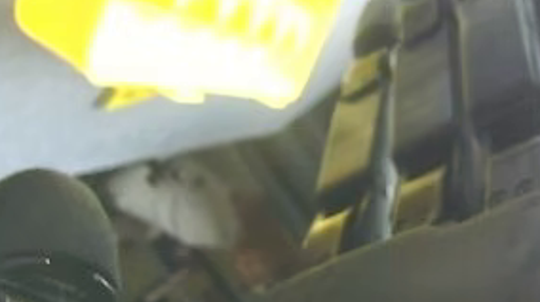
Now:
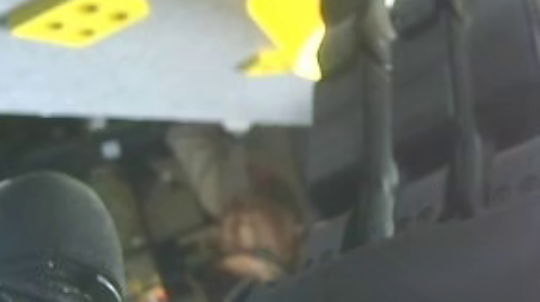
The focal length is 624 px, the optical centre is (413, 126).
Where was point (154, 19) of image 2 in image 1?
out of view
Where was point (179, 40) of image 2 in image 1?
[1, 92]
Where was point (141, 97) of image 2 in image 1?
out of view
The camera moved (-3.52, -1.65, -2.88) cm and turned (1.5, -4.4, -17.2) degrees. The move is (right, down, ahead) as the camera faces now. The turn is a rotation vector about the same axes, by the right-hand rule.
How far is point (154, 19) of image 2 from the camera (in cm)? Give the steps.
Match in image 1: out of view, so can't triangulate
Estimated depth ≈ 31.9 cm
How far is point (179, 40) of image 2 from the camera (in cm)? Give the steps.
Match in image 1: (1, 92)
Lens distortion: small
Corrected for the turn = (1, 92) rotated by (-1.5, 4.4, 17.2) degrees = (91, 2)
Parallax in x = 91 - 179 = -88 px
Pixels from centre = 91 - 413 = -322 px
Depth = (focal length · move right - pixels from centre · move ahead) / parallax = (624 · (-3.52) - (-322) · (-2.88)) / (-88) = (-2196.48 - 927.36) / (-88) = -3123.84 / (-88) = 35.5 cm
